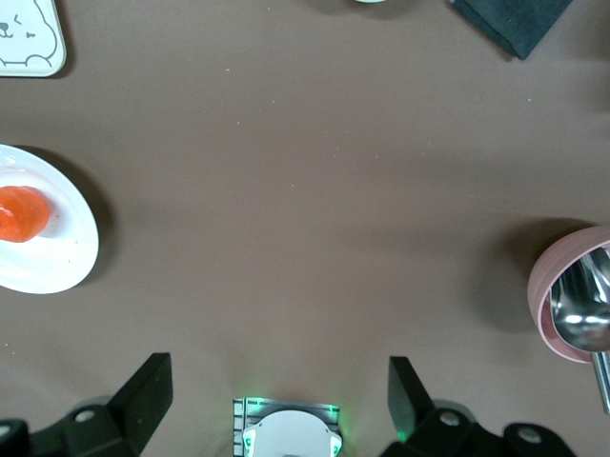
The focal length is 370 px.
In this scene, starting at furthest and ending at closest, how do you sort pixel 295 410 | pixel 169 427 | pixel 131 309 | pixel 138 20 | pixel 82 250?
1. pixel 169 427
2. pixel 295 410
3. pixel 131 309
4. pixel 82 250
5. pixel 138 20

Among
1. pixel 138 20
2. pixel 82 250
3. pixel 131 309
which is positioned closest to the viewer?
pixel 138 20

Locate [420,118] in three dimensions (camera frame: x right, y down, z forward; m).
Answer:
(0.143, -0.141, 0.464)

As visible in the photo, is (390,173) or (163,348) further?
(163,348)

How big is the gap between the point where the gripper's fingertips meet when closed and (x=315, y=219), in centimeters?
37.0

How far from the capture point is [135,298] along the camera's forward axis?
0.591 meters

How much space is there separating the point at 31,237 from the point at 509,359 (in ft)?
2.494

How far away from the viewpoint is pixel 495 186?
0.497m

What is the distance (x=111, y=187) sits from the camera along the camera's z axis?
1.685 feet

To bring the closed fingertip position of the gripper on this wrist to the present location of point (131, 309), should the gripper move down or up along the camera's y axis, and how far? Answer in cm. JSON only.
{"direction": "down", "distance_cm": 7.1}

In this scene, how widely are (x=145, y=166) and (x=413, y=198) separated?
1.210 ft

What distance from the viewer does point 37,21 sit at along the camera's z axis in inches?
16.86

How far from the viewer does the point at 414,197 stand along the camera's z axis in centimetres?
50.8

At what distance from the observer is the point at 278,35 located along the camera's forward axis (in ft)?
1.410

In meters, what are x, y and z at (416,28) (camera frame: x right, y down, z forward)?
(0.126, -0.234, 0.422)

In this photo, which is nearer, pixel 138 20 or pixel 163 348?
pixel 138 20

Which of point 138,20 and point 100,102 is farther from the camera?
point 100,102

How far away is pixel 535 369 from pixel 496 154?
39.9cm

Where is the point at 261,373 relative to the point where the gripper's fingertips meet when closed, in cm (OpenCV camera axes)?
(-7.0, 19.5, 48.7)

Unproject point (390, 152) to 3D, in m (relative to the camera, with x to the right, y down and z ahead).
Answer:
(0.109, -0.101, 0.483)

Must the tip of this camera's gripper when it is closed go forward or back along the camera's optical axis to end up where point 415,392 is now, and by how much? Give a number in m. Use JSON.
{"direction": "back", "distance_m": 0.044}

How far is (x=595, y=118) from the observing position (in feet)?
1.501

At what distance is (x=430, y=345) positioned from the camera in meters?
0.614

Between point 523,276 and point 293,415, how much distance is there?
45.4cm

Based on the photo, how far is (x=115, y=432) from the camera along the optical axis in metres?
0.102

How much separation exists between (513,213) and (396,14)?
1.004ft

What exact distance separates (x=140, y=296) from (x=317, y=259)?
293 millimetres
